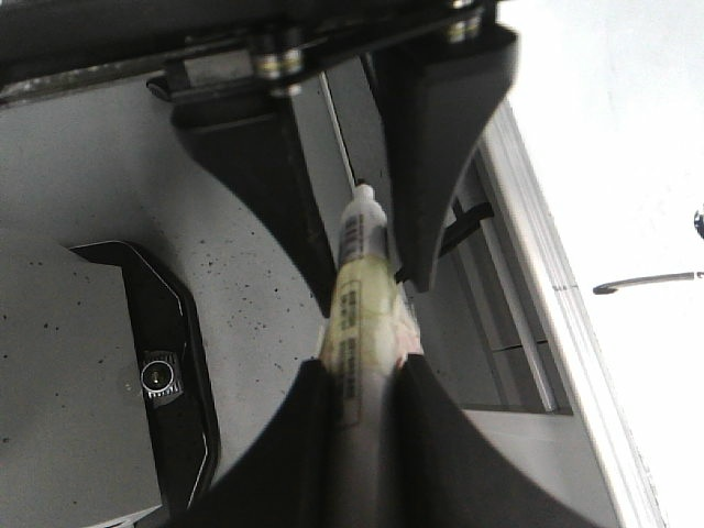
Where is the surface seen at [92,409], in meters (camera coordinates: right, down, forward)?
(-0.322, 0.192, 0.664)

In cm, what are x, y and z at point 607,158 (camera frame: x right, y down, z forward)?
(12.6, -4.7, 27.2)

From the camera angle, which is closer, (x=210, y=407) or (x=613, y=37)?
(x=613, y=37)

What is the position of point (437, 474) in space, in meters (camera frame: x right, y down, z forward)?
(0.011, 0.029, 0.071)

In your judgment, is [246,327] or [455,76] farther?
[246,327]

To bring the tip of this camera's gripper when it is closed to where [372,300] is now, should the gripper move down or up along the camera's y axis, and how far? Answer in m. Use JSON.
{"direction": "up", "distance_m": 0.021}

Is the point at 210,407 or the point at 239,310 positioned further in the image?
the point at 239,310

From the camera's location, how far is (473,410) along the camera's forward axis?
1.671 feet

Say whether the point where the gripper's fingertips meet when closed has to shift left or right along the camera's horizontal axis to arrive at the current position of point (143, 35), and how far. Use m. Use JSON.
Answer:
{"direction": "left", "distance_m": 0.040}

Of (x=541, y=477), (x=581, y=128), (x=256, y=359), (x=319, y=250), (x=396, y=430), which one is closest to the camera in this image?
(x=396, y=430)

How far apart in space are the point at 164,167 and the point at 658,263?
40.14 inches

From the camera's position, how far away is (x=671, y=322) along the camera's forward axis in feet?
0.837

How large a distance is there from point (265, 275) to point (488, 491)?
1.042 metres

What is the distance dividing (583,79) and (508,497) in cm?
26.3

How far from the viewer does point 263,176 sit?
0.113 m

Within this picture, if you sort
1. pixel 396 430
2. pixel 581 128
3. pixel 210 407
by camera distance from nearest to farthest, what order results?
pixel 396 430, pixel 581 128, pixel 210 407

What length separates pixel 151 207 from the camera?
1082 mm

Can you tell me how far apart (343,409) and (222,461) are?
98.8cm

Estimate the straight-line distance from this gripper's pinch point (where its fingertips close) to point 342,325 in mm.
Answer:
16

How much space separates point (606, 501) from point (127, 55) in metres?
0.294

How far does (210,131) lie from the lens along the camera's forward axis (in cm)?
10.1

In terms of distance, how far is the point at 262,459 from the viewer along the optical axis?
0.076m

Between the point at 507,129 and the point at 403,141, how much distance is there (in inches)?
7.68

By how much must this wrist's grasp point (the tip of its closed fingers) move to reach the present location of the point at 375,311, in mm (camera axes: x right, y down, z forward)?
(4, -18, 4)

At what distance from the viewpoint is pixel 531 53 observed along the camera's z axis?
29.6cm

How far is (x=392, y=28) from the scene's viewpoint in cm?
10.3

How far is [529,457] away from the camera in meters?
0.434
